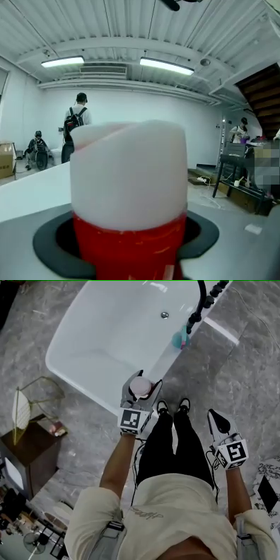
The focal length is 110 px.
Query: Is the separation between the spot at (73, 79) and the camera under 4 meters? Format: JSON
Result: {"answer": true}
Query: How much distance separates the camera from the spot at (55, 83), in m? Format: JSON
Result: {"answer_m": 2.49}
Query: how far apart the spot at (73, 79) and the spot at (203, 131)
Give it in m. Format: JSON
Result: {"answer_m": 4.35}
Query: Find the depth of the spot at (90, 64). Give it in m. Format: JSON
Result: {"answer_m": 2.27}
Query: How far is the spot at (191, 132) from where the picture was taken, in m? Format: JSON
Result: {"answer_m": 3.42}
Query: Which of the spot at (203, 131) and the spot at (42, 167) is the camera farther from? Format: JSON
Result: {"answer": "spot at (203, 131)"}
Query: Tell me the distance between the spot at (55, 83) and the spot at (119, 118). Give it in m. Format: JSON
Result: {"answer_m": 2.29}
